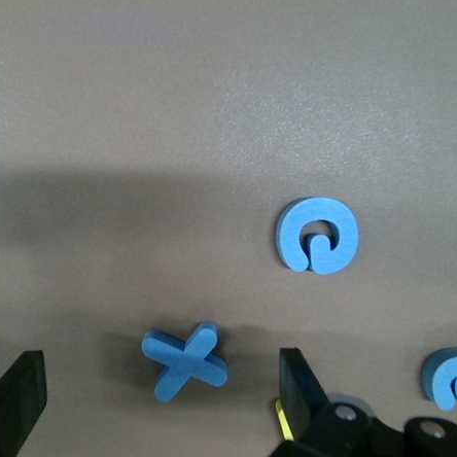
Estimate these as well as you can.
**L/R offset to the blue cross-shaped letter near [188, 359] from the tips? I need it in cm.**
Right: 1.1 cm

